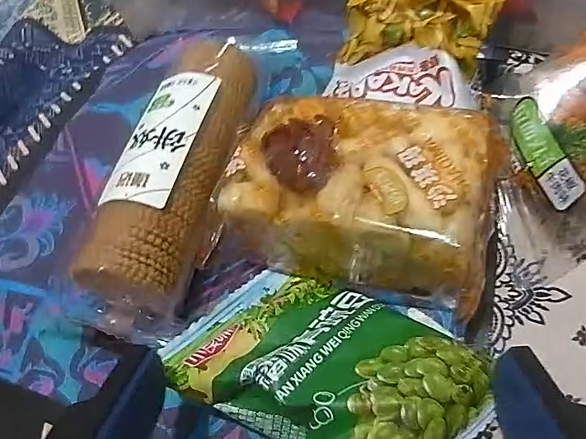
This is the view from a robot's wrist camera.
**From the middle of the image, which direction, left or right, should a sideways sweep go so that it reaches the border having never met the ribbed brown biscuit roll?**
Right

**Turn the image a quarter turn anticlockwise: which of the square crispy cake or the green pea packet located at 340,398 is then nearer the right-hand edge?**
The green pea packet

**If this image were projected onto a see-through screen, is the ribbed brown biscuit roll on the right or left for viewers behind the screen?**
Right

